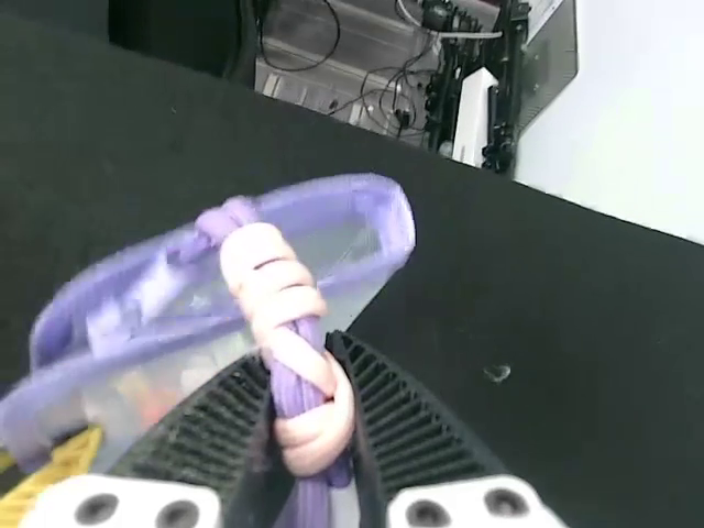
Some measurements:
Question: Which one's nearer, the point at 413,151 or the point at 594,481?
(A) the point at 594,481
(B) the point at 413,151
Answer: (A)

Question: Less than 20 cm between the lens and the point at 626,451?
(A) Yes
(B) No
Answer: (B)

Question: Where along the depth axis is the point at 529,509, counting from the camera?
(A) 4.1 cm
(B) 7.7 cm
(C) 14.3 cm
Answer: (B)

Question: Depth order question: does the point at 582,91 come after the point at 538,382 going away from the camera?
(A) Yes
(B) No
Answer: (A)

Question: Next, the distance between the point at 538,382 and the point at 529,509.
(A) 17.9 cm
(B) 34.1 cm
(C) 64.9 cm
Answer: (B)

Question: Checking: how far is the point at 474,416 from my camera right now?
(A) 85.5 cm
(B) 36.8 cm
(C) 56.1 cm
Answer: (B)

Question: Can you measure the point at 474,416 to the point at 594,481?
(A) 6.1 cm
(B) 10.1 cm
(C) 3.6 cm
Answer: (B)

